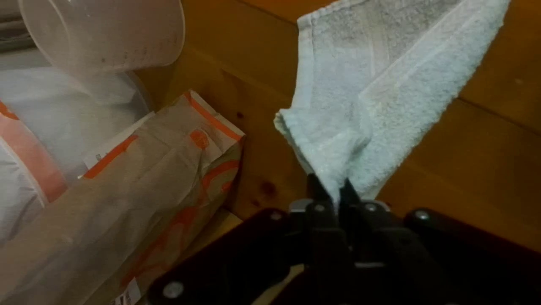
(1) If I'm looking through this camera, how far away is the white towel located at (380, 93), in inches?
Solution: 7.0 in.
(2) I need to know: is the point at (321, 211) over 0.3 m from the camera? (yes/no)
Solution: No.
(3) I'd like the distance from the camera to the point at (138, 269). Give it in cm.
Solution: 32.2 cm.
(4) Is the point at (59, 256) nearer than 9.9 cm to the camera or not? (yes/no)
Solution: No.
